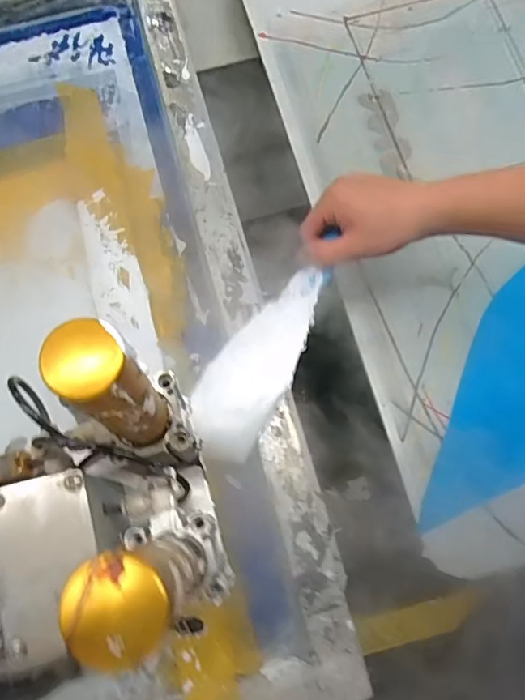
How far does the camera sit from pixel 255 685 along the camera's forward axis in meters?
0.41

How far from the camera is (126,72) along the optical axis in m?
0.65

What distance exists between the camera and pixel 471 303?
58.1 centimetres

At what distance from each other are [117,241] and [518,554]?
1.666 feet

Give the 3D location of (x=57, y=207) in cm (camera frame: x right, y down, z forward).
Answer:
(-23.5, -15.9, 57.7)

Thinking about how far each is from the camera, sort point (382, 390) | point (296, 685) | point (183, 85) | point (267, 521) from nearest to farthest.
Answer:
1. point (296, 685)
2. point (267, 521)
3. point (382, 390)
4. point (183, 85)

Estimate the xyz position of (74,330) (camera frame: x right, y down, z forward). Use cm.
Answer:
(-6.5, -0.6, 17.1)

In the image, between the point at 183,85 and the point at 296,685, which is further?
the point at 183,85

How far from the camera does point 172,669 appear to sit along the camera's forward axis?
0.41 meters

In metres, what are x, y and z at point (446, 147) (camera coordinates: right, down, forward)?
(0.215, -0.235, 0.651)

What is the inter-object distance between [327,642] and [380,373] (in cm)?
26.8

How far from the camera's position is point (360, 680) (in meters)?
0.42

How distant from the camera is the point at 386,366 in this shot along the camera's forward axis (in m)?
0.55

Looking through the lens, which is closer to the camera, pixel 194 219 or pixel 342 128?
pixel 194 219

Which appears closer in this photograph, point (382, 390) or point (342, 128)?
point (382, 390)

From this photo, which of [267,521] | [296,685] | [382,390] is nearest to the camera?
[296,685]

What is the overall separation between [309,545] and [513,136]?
0.53 metres

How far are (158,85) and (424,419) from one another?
48.2cm

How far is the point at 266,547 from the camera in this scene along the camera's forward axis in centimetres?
48.1

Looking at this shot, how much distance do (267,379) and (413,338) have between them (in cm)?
19.0

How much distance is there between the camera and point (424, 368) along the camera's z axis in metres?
0.56

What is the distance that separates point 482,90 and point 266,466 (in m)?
0.53

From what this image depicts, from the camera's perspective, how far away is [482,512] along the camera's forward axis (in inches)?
20.18
